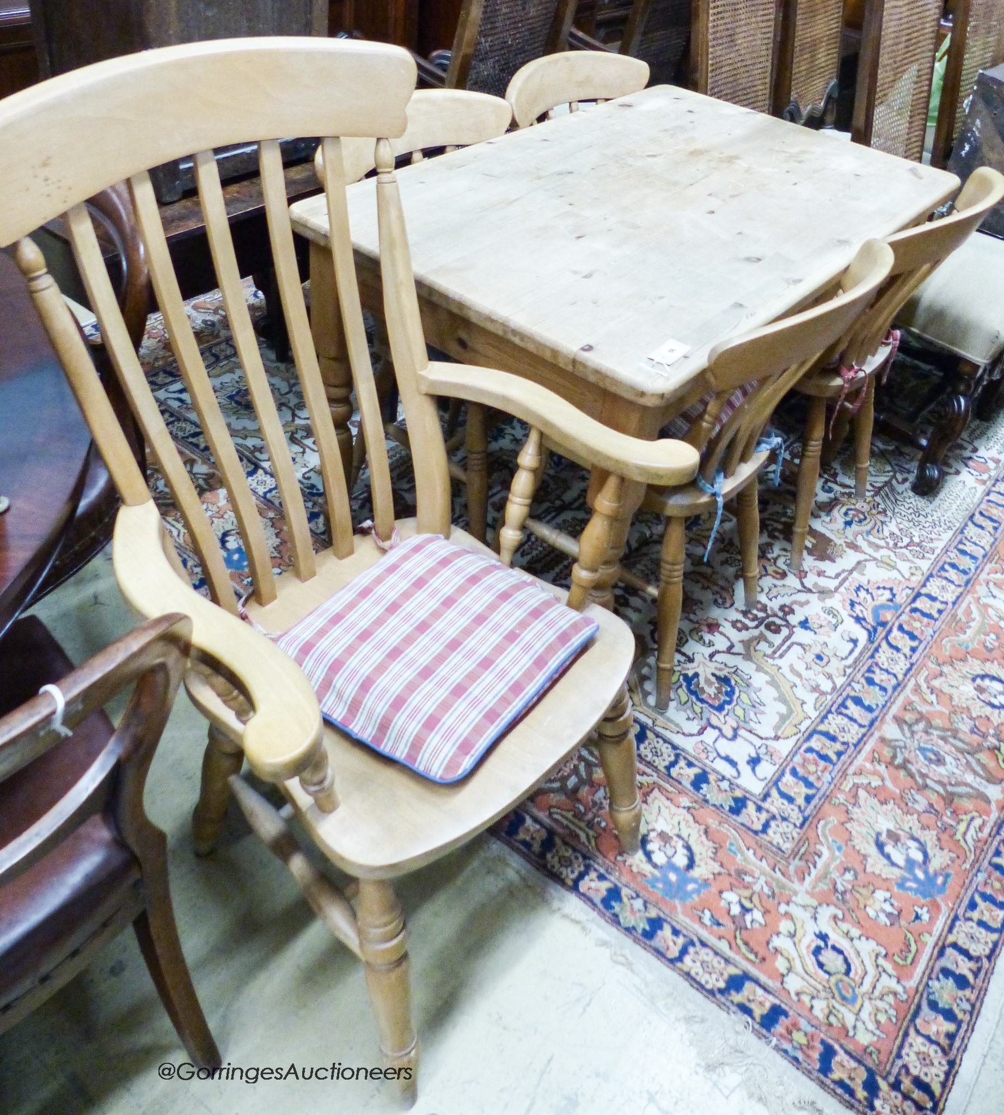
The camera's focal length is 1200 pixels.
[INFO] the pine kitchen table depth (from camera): 7.3 feet
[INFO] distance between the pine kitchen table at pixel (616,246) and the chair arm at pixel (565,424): 1.9 feet
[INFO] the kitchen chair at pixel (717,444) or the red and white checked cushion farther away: the kitchen chair
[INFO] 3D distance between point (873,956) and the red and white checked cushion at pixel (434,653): 3.3 feet
